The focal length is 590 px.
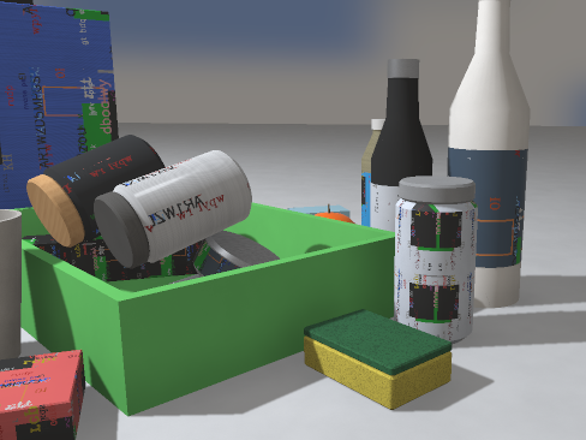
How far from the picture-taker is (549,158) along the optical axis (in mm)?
2002

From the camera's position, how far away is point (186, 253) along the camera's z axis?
0.67 meters

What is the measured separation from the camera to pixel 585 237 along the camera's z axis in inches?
32.10

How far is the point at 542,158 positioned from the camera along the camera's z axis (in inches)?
78.88

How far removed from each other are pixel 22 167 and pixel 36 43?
13.6 centimetres

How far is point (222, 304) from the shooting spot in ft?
1.36

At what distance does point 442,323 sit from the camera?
45.4cm

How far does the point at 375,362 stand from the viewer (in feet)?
1.23

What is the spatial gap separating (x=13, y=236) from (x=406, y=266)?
290 millimetres

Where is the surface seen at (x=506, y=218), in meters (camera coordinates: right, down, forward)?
(0.197, -0.002, 0.527)

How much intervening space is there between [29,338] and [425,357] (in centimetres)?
33.1

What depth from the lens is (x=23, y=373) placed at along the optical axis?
1.277ft

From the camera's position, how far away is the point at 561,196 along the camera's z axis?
1177 millimetres

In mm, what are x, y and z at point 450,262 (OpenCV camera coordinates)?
(122, 33, 445)

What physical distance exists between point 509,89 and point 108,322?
0.38 meters

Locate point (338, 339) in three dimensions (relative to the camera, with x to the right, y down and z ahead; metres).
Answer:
(0.032, 0.083, 0.411)
